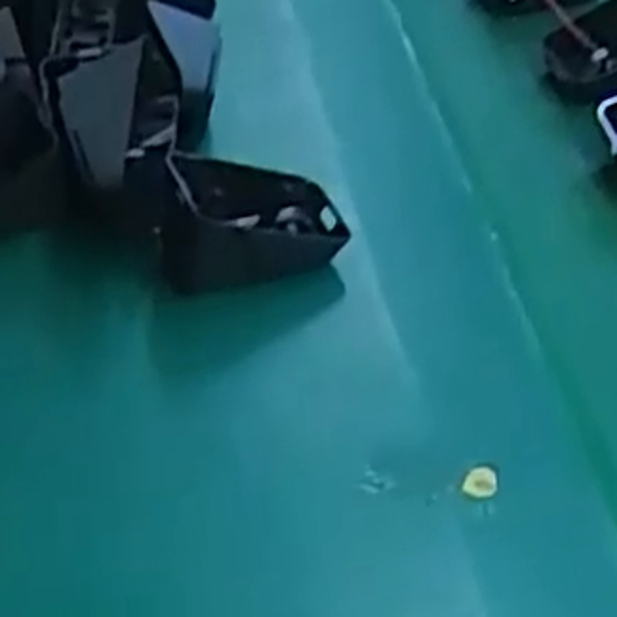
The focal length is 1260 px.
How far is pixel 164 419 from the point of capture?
42.7 centimetres

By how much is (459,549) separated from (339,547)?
0.04 metres

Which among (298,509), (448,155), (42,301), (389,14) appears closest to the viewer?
(298,509)

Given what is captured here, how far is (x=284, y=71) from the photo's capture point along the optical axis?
0.56 meters

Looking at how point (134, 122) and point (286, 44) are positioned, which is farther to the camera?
point (286, 44)

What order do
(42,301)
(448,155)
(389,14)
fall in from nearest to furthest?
(42,301) < (448,155) < (389,14)

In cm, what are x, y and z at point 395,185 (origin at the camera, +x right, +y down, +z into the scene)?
(3.5, -5.1, 53.1)

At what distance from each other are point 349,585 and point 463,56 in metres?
0.31

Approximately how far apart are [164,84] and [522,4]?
0.22m

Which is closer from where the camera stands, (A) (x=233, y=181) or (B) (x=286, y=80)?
(A) (x=233, y=181)

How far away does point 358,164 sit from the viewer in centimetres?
54.1

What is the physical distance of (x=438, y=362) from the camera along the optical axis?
458mm

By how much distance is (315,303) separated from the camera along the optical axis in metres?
0.47

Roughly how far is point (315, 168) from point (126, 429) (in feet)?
0.50

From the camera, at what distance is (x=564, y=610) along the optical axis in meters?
0.38

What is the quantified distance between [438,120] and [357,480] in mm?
216

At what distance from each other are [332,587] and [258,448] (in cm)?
5.7

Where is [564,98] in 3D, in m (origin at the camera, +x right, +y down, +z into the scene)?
(0.116, -0.096, 0.596)

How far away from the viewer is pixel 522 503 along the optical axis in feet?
1.35

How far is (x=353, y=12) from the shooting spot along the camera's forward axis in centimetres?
60.7

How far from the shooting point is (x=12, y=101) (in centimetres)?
48.7

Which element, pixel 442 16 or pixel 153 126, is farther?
pixel 442 16

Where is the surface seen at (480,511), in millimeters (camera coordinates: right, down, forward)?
(55, 65, 406)
